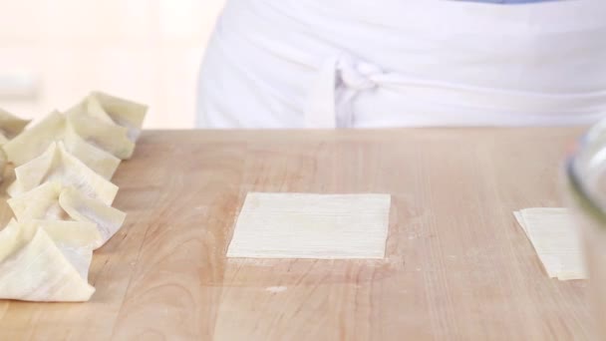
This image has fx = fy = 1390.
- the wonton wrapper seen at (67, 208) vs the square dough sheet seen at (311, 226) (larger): square dough sheet
